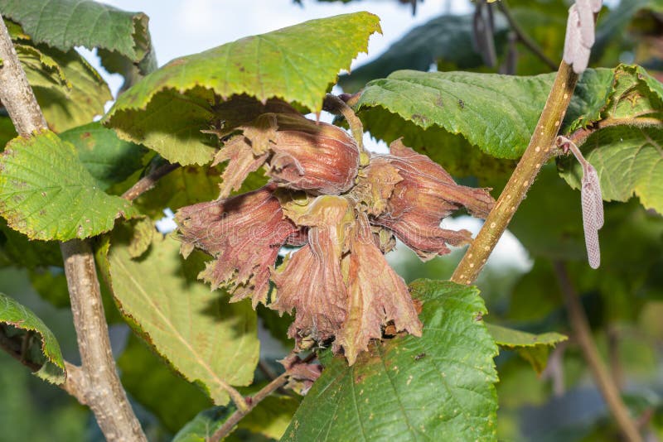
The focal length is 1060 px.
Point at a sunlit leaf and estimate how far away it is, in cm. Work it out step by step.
Position in the image: (184, 316)
Edges: (113, 237), (249, 382)
Size in the image = √((249 - 113)² + (382 - 237)²) = 199 px
Actual size ≈ 6.7 cm
Depth = focal length · actual size / size in the image = 1060 · 6.7 / 199 = 35.7 cm
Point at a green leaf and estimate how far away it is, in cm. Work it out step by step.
Position in the image: (236, 74)
Edges: (119, 132), (378, 25)
Size in the image = √((378 - 119)² + (132 - 25)²) = 280 px
Actual size ≈ 6.9 cm
Depth = focal length · actual size / size in the image = 1060 · 6.9 / 280 = 26.1 cm
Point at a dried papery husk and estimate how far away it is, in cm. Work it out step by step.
Position in the image: (372, 295)
Edges: (354, 362), (362, 213)
Size in the image = √((362 - 354)² + (362 - 213)²) = 149 px
Actual size ≈ 4.0 cm
Depth = focal length · actual size / size in the image = 1060 · 4.0 / 149 = 28.5 cm
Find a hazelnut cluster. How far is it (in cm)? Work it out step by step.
Position in the image: (325, 226)
Edges: (178, 211), (467, 241)
Size in the image = √((467 - 178)² + (241 - 211)²) = 291 px
Actual size ≈ 7.7 cm
Depth = focal length · actual size / size in the image = 1060 · 7.7 / 291 = 28.0 cm
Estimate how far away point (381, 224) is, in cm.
29.3
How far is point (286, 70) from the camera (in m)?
0.253
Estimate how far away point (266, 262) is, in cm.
29.0
